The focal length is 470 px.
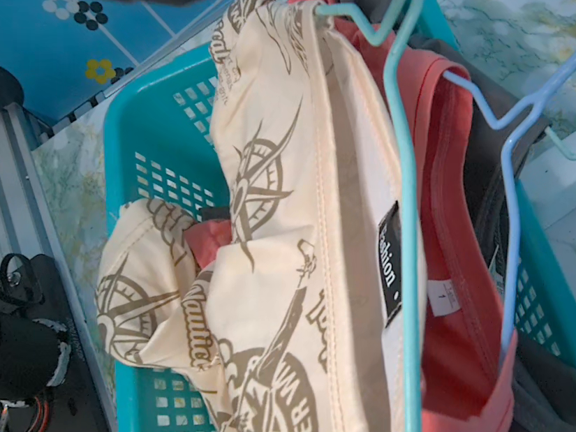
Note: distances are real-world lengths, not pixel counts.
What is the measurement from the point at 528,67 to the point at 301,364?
0.35 m

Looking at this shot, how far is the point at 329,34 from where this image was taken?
202mm

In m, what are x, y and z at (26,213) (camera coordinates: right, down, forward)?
(-0.254, 0.001, 0.549)

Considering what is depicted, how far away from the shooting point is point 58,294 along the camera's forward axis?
47.6cm

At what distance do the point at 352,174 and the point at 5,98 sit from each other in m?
0.57

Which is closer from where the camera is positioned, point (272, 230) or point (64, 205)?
point (272, 230)

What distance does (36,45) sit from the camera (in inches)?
23.35

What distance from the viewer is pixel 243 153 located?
240 millimetres

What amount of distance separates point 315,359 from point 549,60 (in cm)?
36.4

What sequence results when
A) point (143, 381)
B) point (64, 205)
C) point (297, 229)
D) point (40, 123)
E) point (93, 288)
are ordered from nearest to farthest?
point (297, 229) < point (143, 381) < point (93, 288) < point (64, 205) < point (40, 123)

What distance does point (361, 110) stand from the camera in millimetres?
174

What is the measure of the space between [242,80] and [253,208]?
0.07 metres

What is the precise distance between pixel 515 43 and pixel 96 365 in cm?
45.7

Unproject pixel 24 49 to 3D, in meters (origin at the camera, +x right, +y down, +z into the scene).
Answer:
(-0.268, -0.161, 0.593)

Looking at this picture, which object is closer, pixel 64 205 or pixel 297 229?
pixel 297 229

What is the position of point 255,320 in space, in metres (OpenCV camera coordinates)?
(-0.012, 0.041, 0.201)

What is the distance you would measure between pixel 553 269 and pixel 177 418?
0.24 m

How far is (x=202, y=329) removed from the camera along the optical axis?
29.7 cm

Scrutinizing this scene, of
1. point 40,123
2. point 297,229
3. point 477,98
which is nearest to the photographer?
point 297,229

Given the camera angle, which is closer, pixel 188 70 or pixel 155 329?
pixel 155 329

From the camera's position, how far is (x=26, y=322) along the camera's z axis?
42.3 cm

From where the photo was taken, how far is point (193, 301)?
30.4cm

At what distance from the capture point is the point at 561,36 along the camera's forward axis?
0.39 m
